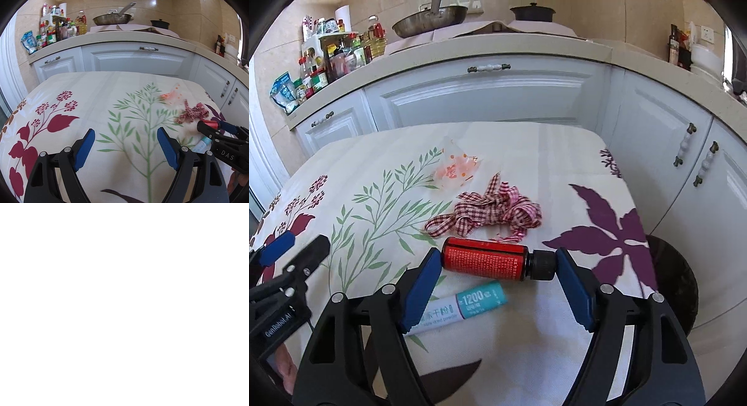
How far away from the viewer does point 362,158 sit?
0.955 ft

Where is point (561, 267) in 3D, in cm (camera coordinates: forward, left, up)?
(10.4, -3.7, -3.9)

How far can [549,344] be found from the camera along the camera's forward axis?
0.097 metres

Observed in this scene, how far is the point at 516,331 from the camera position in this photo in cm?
10.6

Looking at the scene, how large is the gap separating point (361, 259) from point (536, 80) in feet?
1.985

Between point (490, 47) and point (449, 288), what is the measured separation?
548 millimetres

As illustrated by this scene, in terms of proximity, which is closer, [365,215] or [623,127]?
[365,215]

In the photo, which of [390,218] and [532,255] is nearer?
[532,255]

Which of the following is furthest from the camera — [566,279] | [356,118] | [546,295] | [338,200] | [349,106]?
[356,118]

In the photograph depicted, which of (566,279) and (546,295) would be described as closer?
(566,279)

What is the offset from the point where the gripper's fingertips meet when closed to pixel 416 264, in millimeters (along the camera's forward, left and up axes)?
(15, 70, -16)

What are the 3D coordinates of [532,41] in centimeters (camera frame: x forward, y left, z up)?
(38.9, -9.4, 44.2)

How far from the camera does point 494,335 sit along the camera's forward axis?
0.343 ft

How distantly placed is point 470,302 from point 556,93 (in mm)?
622

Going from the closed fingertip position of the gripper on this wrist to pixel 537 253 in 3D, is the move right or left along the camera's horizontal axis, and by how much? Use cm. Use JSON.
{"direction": "right", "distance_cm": 2.3}

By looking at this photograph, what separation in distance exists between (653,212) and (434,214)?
1.923 feet

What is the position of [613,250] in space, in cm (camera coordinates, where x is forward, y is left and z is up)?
(14.0, -9.9, -4.2)

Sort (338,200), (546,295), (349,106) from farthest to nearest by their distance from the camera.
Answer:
(349,106) → (338,200) → (546,295)

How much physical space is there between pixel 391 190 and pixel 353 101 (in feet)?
1.625

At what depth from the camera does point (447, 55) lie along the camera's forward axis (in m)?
0.397

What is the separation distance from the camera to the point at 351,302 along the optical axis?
0.061 metres

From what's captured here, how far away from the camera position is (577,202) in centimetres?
18.2

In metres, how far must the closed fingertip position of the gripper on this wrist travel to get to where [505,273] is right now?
0.020

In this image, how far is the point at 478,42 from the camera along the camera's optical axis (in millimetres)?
380

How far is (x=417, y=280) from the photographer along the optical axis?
8.1 centimetres

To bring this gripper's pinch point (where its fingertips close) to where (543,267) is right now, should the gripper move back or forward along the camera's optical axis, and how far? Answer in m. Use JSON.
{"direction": "back", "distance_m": 0.021}

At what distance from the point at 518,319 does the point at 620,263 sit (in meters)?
0.093
